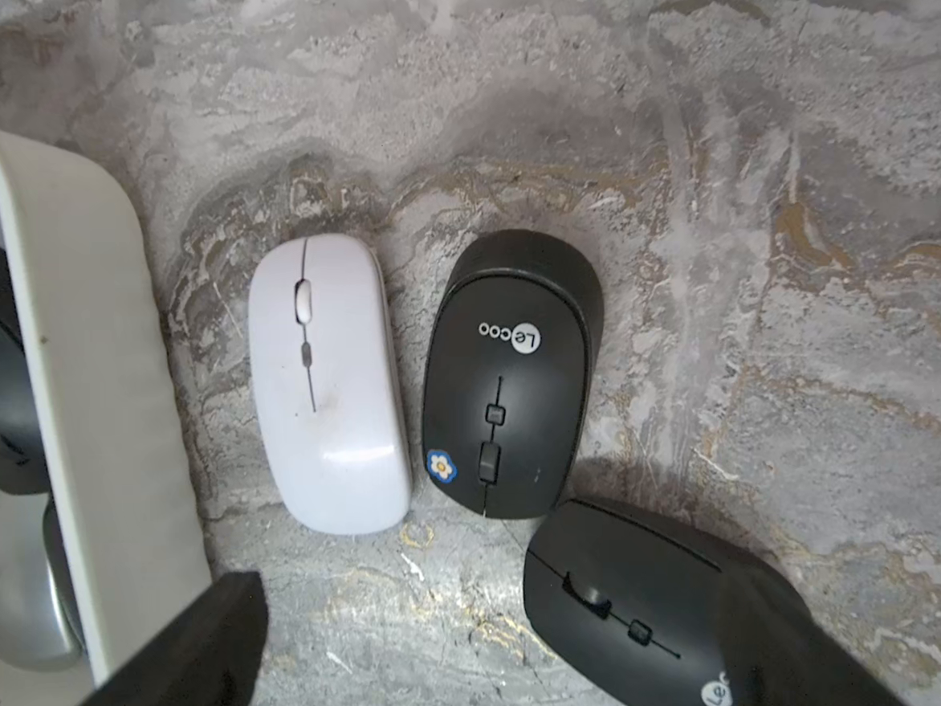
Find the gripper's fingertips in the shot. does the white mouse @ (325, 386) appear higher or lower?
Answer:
higher
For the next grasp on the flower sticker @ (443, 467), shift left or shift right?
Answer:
left
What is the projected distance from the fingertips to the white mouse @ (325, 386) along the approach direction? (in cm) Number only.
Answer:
10.0
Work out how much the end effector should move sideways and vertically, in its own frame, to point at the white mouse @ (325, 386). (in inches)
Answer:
2.5 to the left / 1.2 down
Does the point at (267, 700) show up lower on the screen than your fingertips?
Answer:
yes
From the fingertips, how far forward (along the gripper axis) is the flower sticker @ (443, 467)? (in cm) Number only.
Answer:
8.9
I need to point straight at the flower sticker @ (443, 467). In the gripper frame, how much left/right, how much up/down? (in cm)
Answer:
2.1 to the left / 5.5 down
